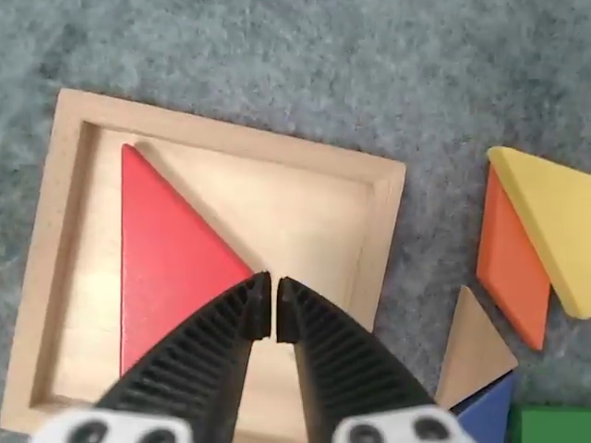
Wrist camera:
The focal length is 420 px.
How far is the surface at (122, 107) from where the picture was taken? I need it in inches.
Estimated at 5.6 in.
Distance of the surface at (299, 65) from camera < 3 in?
No.
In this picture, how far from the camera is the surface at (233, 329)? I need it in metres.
Roughly 0.101 m.
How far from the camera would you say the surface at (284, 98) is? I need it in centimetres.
15.1 cm or so.
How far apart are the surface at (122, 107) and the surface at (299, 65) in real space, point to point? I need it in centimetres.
About 6.3 cm, straight-line.
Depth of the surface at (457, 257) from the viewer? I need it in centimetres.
15.4 cm.
